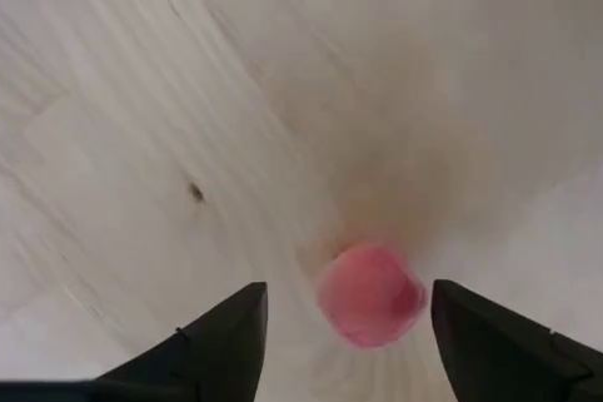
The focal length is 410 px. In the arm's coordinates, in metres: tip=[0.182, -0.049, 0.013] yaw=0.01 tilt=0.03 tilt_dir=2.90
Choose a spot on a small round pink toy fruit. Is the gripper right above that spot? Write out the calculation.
Small round pink toy fruit: pixel (373, 301)
Spot straight below the gripper: (346, 278)
Gap right in the picture ~ 0.007 m
Gap up in the picture ~ -0.004 m
Picture right, in the arm's axes = (cos(yaw), sin(yaw)) = (cos(0.01), sin(0.01)) = (1.000, 0.010)
Picture up, in the arm's axes = (-sin(yaw), cos(yaw)) = (-0.010, 1.000)
Move = gap right * picture right + gap up * picture up = 0.007 * (1.000, 0.010) + (-0.004) * (-0.010, 1.000) = (0.007, -0.004) m
New position = tip + move = (0.182, -0.049) + (0.007, -0.004) = (0.189, -0.053) m
Distance to move = sqrt(0.007**2 + (-0.004)**2) = 0.008 m
Lined up (within 0.02 m)? 0.008 < 0.02, so yes
